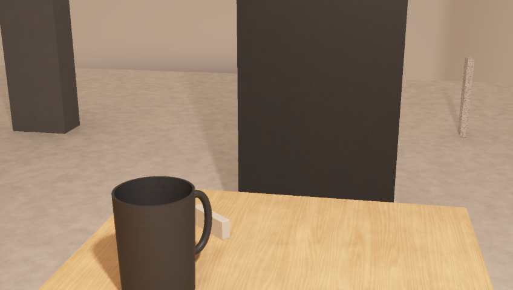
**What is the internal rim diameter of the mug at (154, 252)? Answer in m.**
0.088 metres

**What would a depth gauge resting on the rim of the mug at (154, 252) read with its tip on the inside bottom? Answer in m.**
0.125 metres

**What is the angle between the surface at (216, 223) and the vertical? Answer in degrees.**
1°

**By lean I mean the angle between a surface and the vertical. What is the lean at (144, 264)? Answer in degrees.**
2°

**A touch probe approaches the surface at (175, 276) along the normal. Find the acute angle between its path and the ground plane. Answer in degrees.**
2°

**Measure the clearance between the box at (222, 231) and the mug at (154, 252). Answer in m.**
0.075 metres

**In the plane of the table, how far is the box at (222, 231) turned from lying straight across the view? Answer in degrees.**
51°

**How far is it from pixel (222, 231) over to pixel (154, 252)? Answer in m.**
0.198 metres

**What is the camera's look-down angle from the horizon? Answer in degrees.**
17°

